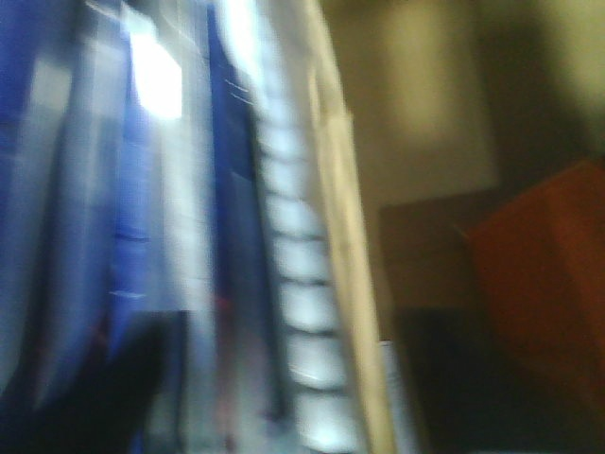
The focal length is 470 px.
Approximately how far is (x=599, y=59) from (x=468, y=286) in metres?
0.174

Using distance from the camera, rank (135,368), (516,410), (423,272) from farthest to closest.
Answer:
1. (423,272)
2. (135,368)
3. (516,410)

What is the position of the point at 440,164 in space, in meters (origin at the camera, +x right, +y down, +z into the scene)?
(0.099, -0.028, 0.310)

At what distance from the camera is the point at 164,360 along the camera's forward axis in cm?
12.1

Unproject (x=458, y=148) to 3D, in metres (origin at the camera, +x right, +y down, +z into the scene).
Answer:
(0.112, -0.038, 0.314)

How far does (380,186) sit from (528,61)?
0.447ft

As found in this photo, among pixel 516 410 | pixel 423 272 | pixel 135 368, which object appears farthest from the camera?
pixel 423 272

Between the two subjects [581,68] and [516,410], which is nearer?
[516,410]

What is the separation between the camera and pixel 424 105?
1.062 feet

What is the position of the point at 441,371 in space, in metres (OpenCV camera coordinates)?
(0.033, 0.036, 0.102)

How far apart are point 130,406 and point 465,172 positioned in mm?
263

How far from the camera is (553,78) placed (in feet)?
1.047

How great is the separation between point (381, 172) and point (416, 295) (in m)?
0.083

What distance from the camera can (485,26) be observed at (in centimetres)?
33.0

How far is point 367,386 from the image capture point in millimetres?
173

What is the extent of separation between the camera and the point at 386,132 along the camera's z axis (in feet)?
1.047

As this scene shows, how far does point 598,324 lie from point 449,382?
5.10 inches

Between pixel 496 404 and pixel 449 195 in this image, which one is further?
pixel 449 195

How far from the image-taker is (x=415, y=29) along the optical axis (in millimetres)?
332

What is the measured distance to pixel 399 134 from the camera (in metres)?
0.319

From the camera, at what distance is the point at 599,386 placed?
0.190 meters

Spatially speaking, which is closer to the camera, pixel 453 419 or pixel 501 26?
pixel 453 419
